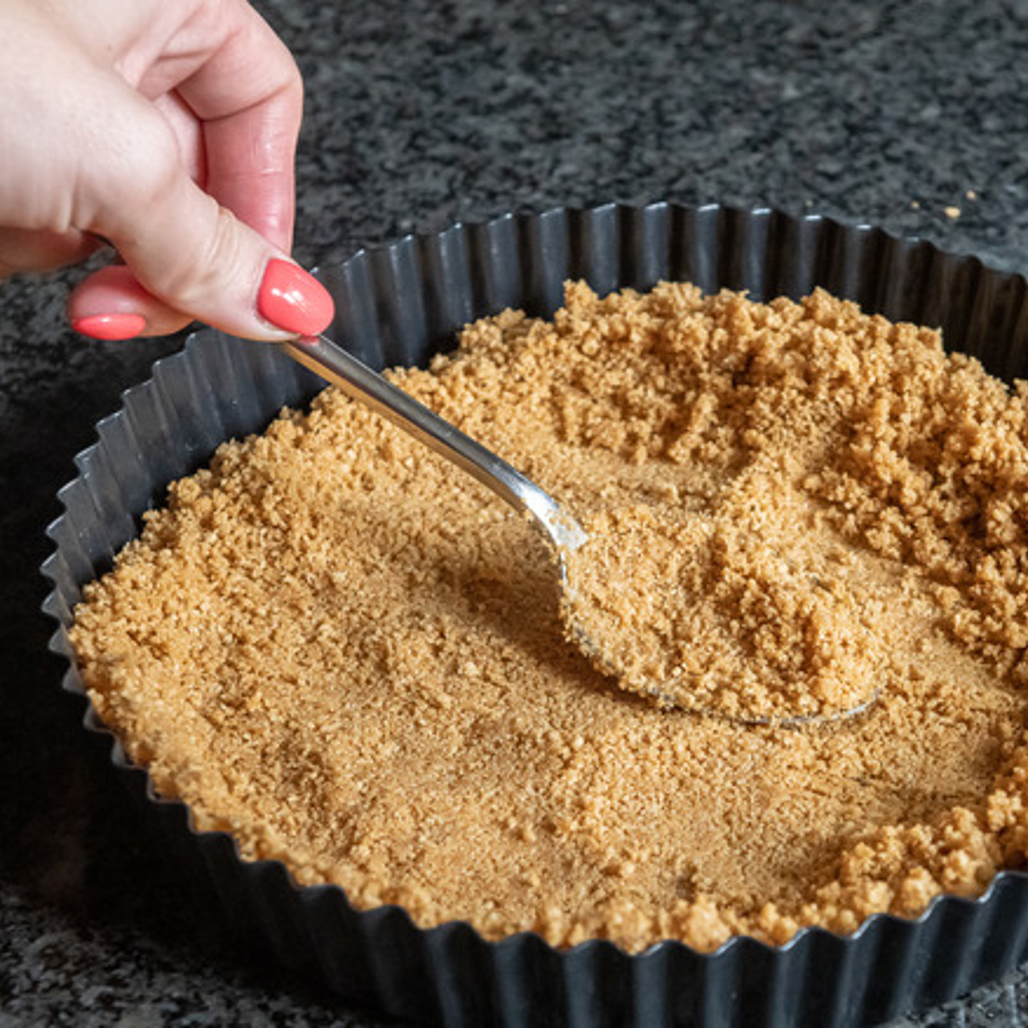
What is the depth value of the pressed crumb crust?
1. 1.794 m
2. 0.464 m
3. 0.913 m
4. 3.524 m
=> 2. 0.464 m
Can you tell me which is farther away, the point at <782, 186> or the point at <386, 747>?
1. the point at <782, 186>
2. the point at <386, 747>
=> 1. the point at <782, 186>
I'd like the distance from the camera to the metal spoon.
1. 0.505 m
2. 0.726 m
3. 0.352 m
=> 1. 0.505 m
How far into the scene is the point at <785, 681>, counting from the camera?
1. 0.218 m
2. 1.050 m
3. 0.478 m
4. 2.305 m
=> 3. 0.478 m
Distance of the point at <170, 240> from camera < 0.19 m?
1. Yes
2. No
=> 2. No
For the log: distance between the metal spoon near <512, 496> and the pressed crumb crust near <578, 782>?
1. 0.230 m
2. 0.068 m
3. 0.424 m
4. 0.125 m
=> 2. 0.068 m
